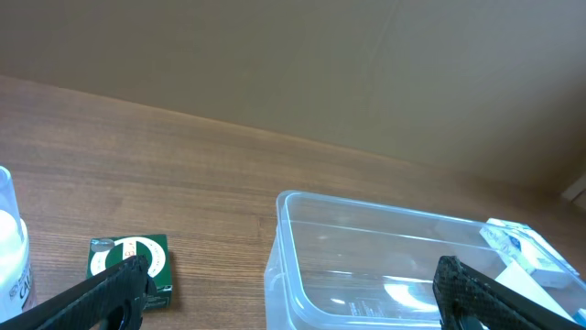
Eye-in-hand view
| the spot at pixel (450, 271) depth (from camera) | 87 mm |
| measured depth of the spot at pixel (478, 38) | 563 mm |
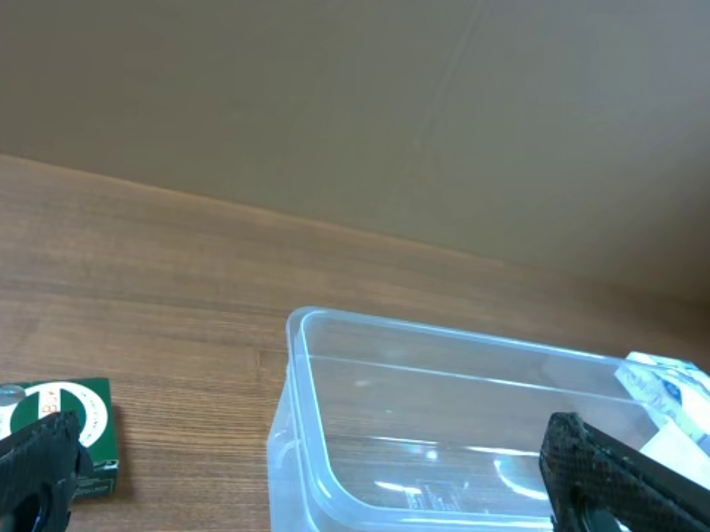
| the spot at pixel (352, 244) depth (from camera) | 607 mm |
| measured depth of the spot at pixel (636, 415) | 373 mm |
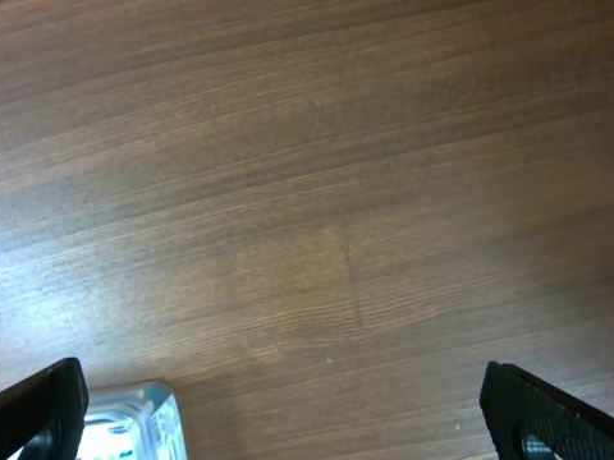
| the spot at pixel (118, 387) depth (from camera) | 350 mm |
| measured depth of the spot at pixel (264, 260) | 358 mm |
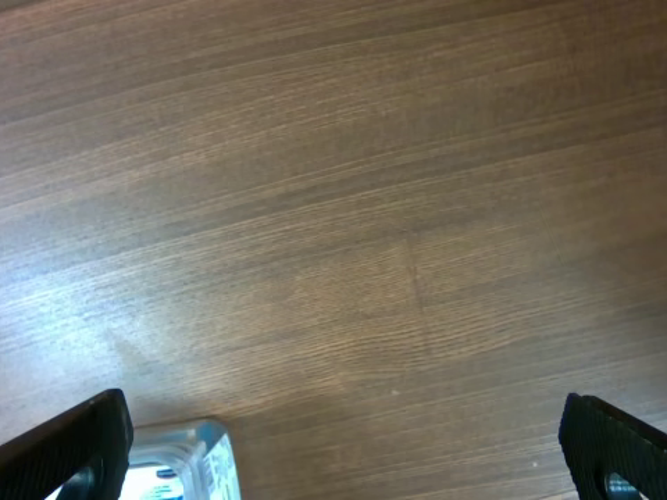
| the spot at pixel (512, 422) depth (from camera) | 341 mm |
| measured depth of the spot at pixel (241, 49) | 378 mm |
